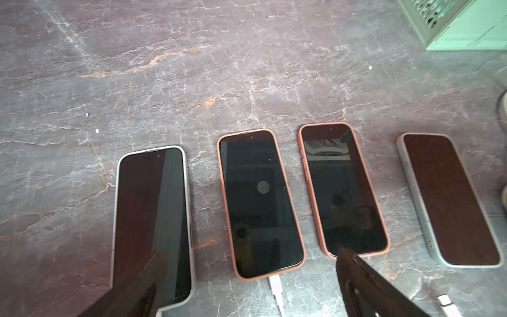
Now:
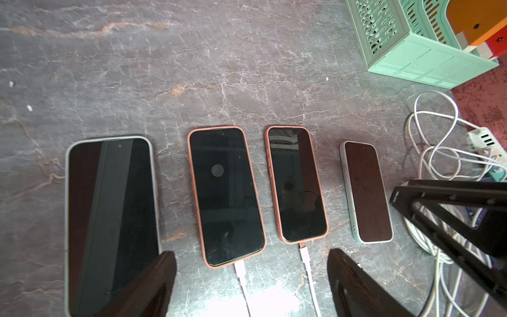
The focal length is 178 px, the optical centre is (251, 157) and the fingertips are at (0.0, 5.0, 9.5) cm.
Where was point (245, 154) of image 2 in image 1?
[276, 156]
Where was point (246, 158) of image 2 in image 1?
[277, 161]
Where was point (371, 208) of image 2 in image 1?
[456, 218]
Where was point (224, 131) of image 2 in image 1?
[253, 134]
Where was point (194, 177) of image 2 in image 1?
[223, 182]
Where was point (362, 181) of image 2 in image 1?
[435, 181]
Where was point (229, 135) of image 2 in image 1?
[258, 138]
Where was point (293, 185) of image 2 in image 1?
[344, 199]
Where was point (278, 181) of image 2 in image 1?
[316, 185]
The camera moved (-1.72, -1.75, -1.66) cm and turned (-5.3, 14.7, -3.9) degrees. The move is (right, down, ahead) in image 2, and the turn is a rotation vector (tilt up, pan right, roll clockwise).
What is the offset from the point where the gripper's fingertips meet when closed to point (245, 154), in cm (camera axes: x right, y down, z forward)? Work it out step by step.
Match in image 1: (276, 156)
Lens distortion: small
With the camera's turn undone = (276, 156) rotated by (5.3, -14.7, 3.9) degrees = (231, 140)
Shift in x = 231 - 245 = -14 px
Pixels from centre = 231 - 251 = -20 px
Depth = (focal length · move right - pixels from centre · move ahead) / shift = (178 · (-1.72) - (-20) · (-1.66)) / (-14) = (-306.16 - 33.2) / (-14) = -339.36 / (-14) = 24.2 cm
Right of the camera = (x - centre x) · depth / focal length = (245 - 251) · 24.2 / 178 = -0.8 cm
Down from the camera = (y - centre y) · depth / focal length = (154 - 157) · 24.2 / 178 = -0.4 cm
Offset = (right, down, depth) - fingertips = (-0.8, -0.4, 24.2) - (0.0, 5.0, 9.5) = (-0.8, -5.4, 14.7) cm
Between the fingers? no
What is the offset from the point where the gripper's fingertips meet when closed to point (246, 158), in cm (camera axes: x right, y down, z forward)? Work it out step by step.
Match in image 1: (277, 161)
Lens distortion: small
With the camera's turn undone = (277, 161) rotated by (5.3, -14.7, 3.9) degrees = (231, 145)
Shift in x = 231 - 246 = -15 px
Pixels from centre = 231 - 251 = -20 px
Depth = (focal length · move right - pixels from centre · move ahead) / shift = (178 · (-1.72) - (-20) · (-1.66)) / (-15) = (-306.16 - 33.2) / (-15) = -339.36 / (-15) = 22.6 cm
Right of the camera = (x - centre x) · depth / focal length = (246 - 251) · 22.6 / 178 = -0.6 cm
Down from the camera = (y - centre y) · depth / focal length = (158 - 157) · 22.6 / 178 = 0.1 cm
Offset = (right, down, depth) - fingertips = (-0.6, 0.1, 22.6) - (0.0, 5.0, 9.5) = (-0.6, -4.9, 13.1) cm
Between the fingers? no
